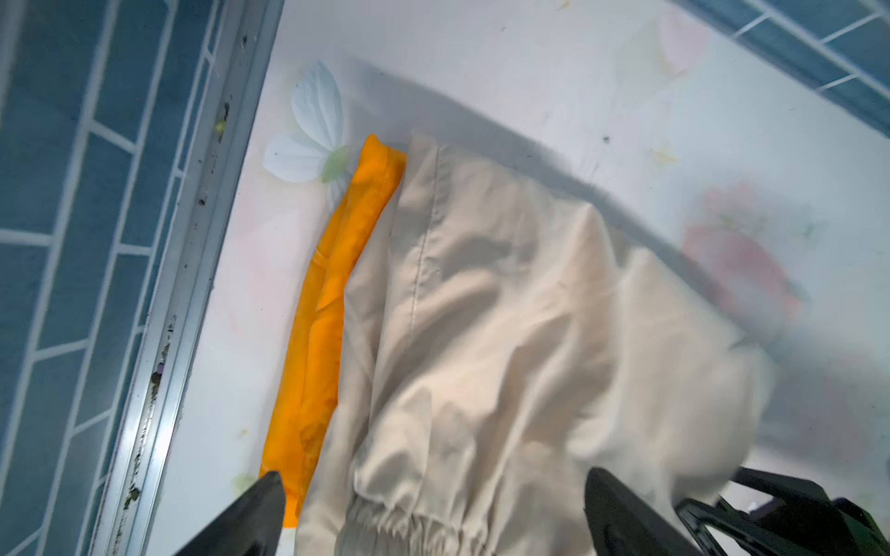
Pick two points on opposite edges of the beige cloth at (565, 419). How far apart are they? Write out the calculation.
Physical span ≈ 26.7 cm
Edge pixels: (343, 339), (727, 477)
Apparent span = √((727 - 343)² + (477 - 339)²) = 408 px
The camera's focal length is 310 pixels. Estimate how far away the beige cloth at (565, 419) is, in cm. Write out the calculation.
Depth = focal length · physical span / apparent span = 310 · 26.7 / 408 = 20.3 cm
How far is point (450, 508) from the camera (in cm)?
18.0
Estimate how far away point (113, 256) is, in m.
0.220
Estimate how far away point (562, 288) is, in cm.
21.3
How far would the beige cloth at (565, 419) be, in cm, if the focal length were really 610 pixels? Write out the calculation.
Depth = focal length · physical span / apparent span = 610 · 26.7 / 408 = 39.9 cm
